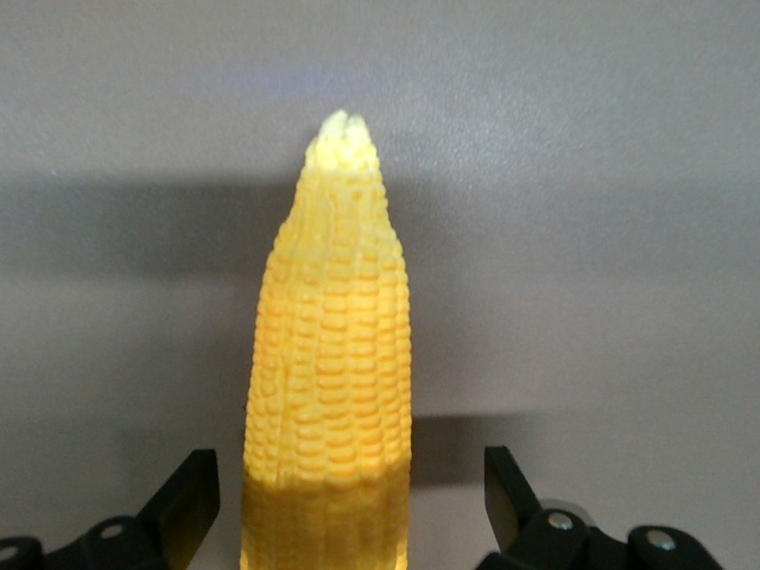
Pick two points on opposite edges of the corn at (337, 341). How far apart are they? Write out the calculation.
Actual size ≈ 4.2 cm
Edges: (254, 338), (410, 344)
Size in pixels = √((410 − 254)² + (344 − 338)²) = 156 px
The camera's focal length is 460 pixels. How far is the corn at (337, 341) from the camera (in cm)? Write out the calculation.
Depth = focal length × actual size / size in pixels = 460 × 4.2 / 156 = 12.4 cm
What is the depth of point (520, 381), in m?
0.154
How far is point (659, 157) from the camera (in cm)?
13.9
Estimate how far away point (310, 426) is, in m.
0.117
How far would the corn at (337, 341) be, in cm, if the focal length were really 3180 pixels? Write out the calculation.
Depth = focal length × actual size / size in pixels = 3180 × 4.2 / 156 = 85.6 cm
